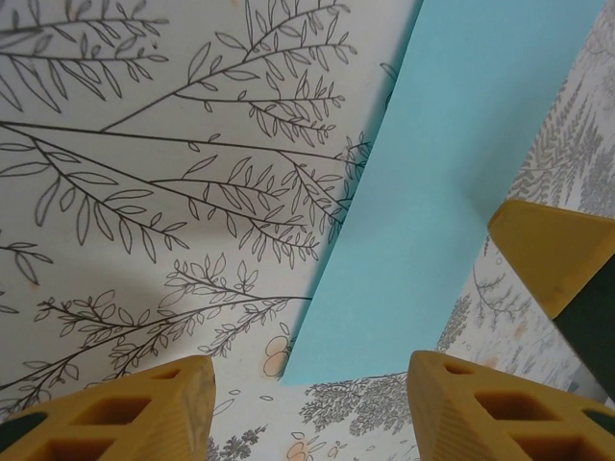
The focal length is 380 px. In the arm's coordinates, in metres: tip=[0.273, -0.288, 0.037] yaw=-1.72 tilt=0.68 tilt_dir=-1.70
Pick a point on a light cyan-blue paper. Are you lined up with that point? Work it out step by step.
Light cyan-blue paper: at (487, 62)
Going straight down, the gripper lands at: (251, 317)
Error right in the image ≈ 0.108 m
Error up in the image ≈ 0.067 m
Image right, in the arm's axes = (cos(yaw), sin(yaw)) = (cos(-1.72), sin(-1.72)) = (-0.149, -0.989)
Image up, in the arm's axes = (-sin(yaw), cos(yaw)) = (0.989, -0.149)
Move = error right × image right + error up × image up = 0.108 × (-0.149, -0.989) + 0.067 × (0.989, -0.149) = (0.050, -0.117) m
Goal = tip + move = (0.273, -0.288) + (0.050, -0.117) = (0.323, -0.405) m
Length of the move = √(0.050² + (-0.117)²) = 0.127 m
Lined up (within 0.02 m)? 0.127 ≥ 0.02, so no
